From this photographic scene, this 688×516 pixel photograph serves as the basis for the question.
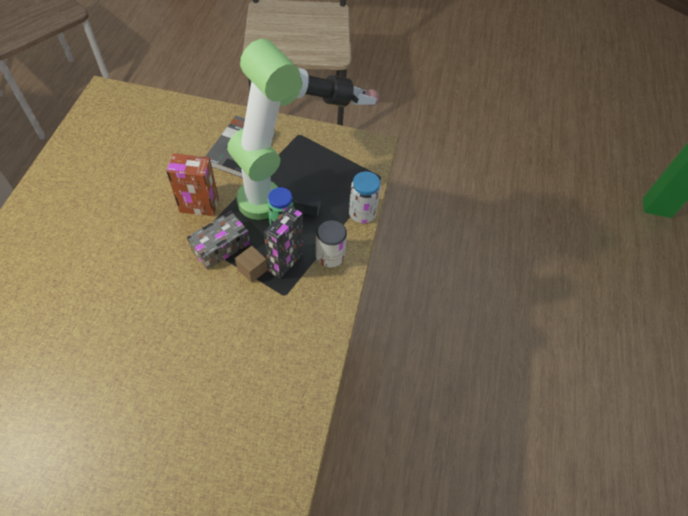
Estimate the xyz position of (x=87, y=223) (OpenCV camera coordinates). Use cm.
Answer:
(-66.7, -9.0, 145.2)

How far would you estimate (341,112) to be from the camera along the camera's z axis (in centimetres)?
247.3

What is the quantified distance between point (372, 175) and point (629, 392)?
4.488 ft

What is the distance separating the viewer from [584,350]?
7.029 ft

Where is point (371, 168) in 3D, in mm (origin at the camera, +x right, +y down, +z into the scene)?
(78, -258, 1605)

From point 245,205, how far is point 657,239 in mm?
1900

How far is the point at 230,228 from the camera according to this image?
4.577ft

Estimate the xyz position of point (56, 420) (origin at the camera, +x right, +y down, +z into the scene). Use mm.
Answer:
(-608, 345, 1183)

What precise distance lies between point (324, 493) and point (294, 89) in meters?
1.288

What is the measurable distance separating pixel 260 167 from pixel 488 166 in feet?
5.176

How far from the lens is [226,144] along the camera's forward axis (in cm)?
159.3

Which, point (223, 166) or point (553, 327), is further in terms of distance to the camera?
point (553, 327)

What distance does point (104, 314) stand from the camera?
1.319m

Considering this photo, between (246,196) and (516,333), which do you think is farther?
(516,333)

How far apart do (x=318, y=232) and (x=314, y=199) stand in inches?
6.79

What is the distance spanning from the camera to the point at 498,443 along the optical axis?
1937 mm

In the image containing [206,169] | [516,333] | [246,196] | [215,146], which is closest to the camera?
[206,169]

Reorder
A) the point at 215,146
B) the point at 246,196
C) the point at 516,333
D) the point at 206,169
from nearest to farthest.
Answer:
the point at 206,169 < the point at 246,196 < the point at 215,146 < the point at 516,333

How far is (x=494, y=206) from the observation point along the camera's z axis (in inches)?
98.13

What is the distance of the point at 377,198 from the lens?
142.5 cm

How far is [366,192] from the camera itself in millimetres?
1387

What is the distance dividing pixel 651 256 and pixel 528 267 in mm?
553

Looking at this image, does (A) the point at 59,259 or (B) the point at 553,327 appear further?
(B) the point at 553,327
